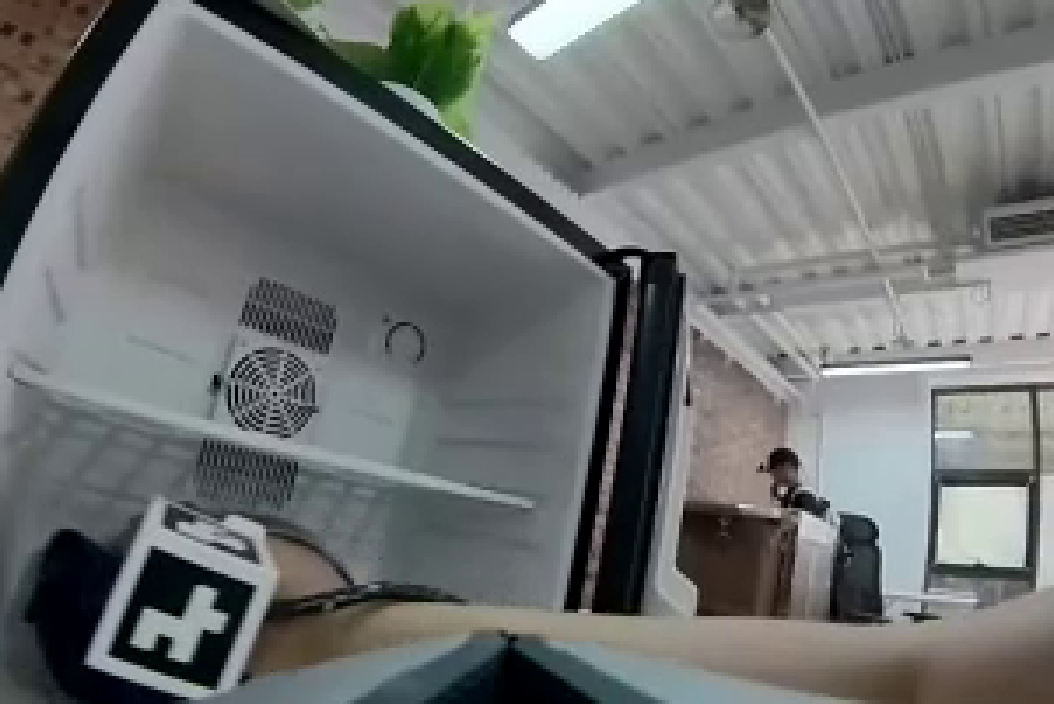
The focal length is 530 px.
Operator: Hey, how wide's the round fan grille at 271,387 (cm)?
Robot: ~7.3 cm
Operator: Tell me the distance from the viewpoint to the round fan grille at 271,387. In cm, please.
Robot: ~42.6 cm
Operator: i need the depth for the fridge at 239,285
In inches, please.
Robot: ~16.6 in
